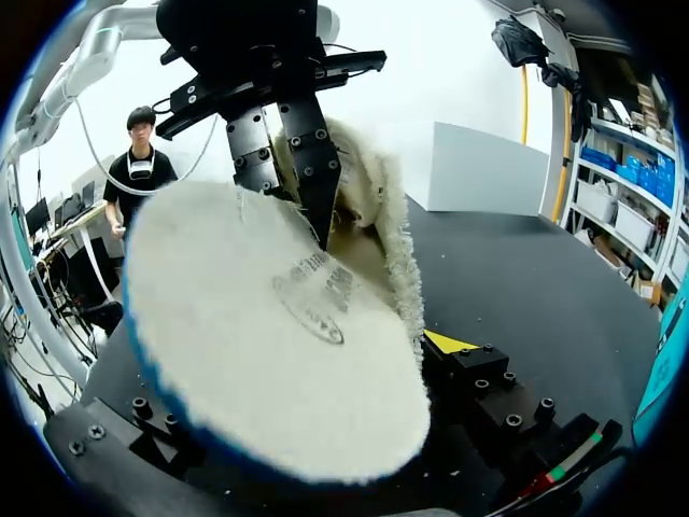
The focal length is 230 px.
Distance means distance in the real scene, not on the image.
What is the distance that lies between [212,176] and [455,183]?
5.159 ft

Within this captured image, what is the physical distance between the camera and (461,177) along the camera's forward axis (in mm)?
308

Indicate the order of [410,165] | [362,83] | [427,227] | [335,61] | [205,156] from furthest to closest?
[205,156] → [362,83] → [410,165] → [427,227] → [335,61]

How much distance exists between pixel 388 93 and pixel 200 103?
1.451 m

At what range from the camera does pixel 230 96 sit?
3.14 inches

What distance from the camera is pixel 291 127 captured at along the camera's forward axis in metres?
0.090

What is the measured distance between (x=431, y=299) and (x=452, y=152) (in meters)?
0.245

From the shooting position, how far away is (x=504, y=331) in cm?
12.6

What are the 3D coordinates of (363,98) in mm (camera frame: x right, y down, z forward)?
(107, -965, 1154)

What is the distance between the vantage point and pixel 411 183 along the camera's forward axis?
1.272 feet

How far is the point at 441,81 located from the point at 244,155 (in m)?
1.629

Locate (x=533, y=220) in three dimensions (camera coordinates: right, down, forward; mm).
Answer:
(368, -70, 330)

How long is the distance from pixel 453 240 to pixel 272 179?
8.62 inches

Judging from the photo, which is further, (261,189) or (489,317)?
(489,317)

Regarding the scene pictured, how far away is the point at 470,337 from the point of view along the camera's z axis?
12.6cm

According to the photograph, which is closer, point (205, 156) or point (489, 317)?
point (489, 317)

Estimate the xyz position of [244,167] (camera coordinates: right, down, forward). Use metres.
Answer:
(-0.048, -0.042, 0.096)

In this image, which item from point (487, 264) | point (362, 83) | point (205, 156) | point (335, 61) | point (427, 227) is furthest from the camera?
point (205, 156)

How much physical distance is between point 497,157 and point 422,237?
0.220m

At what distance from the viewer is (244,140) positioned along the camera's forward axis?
0.299 feet

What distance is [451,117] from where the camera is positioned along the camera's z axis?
1.214 meters

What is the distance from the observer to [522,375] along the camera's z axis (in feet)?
0.304

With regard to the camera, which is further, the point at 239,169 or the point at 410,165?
the point at 410,165
